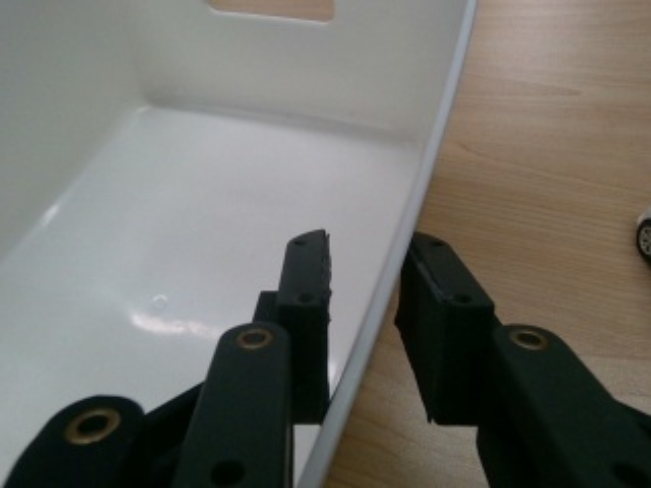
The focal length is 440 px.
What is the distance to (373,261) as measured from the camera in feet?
0.646

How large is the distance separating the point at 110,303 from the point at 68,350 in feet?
0.083

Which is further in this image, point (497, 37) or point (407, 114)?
point (497, 37)

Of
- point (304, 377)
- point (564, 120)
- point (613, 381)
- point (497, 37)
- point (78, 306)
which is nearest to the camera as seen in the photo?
point (304, 377)

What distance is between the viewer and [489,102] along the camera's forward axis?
23.9 centimetres

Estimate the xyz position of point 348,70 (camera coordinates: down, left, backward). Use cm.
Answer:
(-8.8, -1.2, -22.3)

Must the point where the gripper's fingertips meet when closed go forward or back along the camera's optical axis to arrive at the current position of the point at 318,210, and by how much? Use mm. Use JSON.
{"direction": "forward", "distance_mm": 105}

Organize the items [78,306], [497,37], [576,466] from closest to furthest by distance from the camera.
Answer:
[576,466], [78,306], [497,37]

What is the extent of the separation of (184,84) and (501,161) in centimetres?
18.4

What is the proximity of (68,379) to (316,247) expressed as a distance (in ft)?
0.479

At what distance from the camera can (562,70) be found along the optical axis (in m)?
0.246

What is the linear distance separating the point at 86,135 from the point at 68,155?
1.6 centimetres

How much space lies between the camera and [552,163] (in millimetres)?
210

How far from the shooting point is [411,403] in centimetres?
15.7

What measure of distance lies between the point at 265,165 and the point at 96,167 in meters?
0.098

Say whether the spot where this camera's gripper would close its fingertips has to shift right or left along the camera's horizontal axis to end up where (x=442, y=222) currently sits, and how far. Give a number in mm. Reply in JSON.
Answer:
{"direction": "right", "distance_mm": 43}

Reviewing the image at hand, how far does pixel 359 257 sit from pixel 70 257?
141 millimetres

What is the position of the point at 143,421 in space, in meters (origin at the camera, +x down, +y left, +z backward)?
(0.023, 0.024, -0.057)

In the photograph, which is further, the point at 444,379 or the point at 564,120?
the point at 564,120

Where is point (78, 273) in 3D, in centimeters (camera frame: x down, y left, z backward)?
(1.4, 11.8, -21.0)

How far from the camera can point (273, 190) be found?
0.228 metres

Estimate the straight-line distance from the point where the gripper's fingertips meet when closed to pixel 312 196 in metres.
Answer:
0.115

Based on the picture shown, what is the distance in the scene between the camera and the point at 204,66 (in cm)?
24.9

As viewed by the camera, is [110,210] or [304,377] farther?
[110,210]

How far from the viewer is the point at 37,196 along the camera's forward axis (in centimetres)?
22.9

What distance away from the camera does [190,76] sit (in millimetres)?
257

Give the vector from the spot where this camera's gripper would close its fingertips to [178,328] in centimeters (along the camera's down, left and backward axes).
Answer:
(3.0, 7.2, -7.7)
